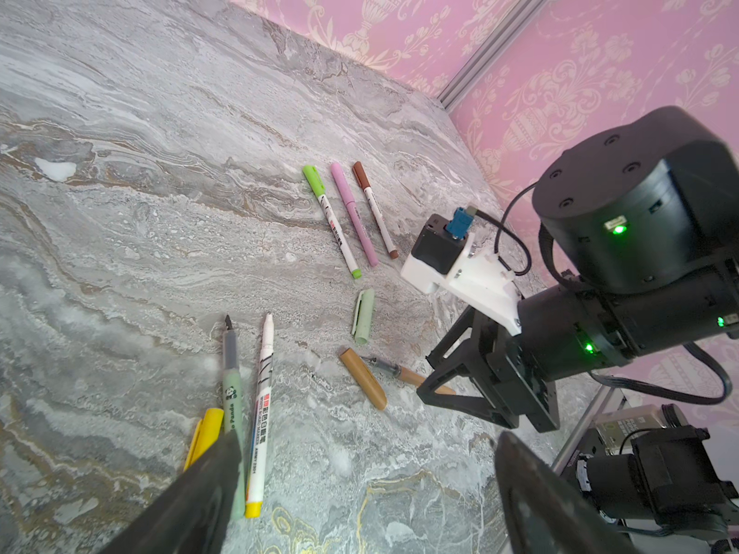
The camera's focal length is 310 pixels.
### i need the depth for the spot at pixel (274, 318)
0.268 meters.

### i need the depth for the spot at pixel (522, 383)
0.202 meters.

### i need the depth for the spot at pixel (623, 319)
0.184 meters.

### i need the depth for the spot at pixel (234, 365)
0.224 meters.

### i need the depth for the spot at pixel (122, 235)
0.226 meters.

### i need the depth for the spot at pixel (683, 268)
0.153 meters.

